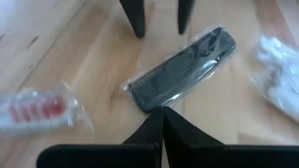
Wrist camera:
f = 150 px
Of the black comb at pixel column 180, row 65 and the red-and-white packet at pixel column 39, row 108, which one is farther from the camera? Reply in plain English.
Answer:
The black comb, I'd say.
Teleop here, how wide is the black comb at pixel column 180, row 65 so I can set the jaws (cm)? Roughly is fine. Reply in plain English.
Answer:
Around 3 cm, I'd say.
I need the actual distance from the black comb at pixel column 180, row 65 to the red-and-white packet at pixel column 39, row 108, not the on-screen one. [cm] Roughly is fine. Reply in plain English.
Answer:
The distance is about 11 cm.
